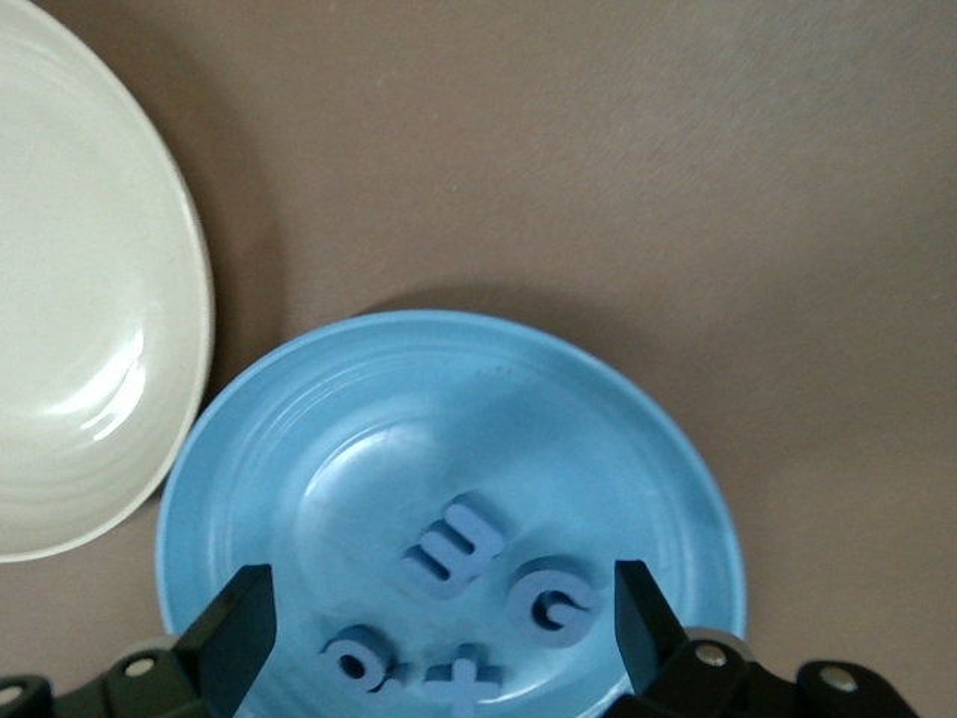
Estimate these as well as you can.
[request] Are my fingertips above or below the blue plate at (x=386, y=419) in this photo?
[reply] The fingertips appear below the blue plate at (x=386, y=419) in the photo.
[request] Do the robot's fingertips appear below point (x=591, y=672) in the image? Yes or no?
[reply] No.
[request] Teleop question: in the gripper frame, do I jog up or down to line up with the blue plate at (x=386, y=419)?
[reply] Shift up.
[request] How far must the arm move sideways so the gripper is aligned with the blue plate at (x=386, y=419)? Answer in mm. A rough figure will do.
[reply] My estimate is 22 mm left.
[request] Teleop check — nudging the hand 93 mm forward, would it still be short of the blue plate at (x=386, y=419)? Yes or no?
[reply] No.
